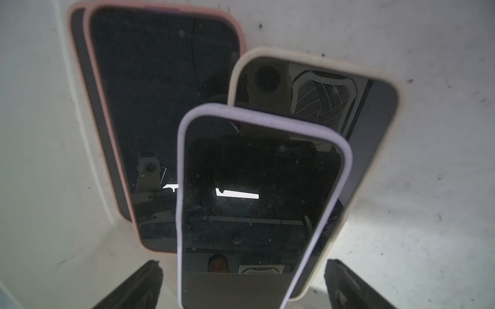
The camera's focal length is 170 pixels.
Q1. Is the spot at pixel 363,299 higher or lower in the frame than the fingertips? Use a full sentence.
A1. In the frame, the spot at pixel 363,299 appears lower than the fingertips.

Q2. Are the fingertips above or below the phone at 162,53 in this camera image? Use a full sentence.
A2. The fingertips appear below the phone at 162,53 in the camera image.

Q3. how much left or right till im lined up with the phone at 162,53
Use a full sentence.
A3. Lining my fingers up with the phone at 162,53 takes a sideways move of 39 millimeters to the left.

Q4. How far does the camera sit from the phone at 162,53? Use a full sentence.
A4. The range from the camera to the phone at 162,53 is 80 millimeters.

